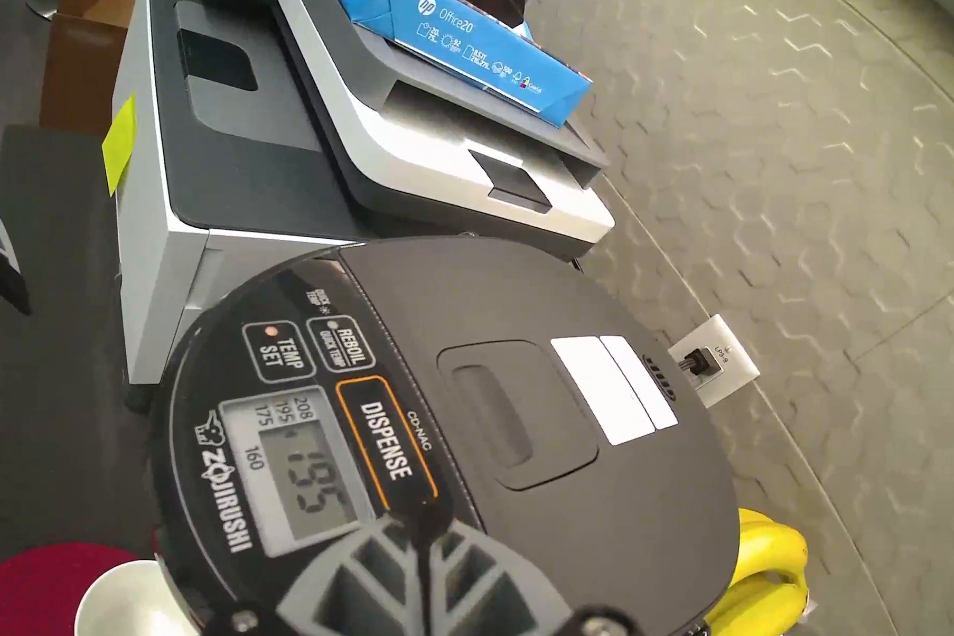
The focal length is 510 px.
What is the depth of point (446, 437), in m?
0.163
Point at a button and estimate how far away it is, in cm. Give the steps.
Location: (275, 344)
Opposite edges: (252, 360), (303, 341)
Span in pixels = √((303 − 252)² + (360 − 341)²) = 54 px
Physical span ≈ 1.7 cm
Distance from the camera = focal length × physical span ÷ span in pixels = 510 × 1.7 ÷ 54 = 16.1 cm
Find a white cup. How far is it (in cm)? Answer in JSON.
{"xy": [139, 635], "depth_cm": 29.1}
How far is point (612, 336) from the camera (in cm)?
25.6
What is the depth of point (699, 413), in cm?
27.4
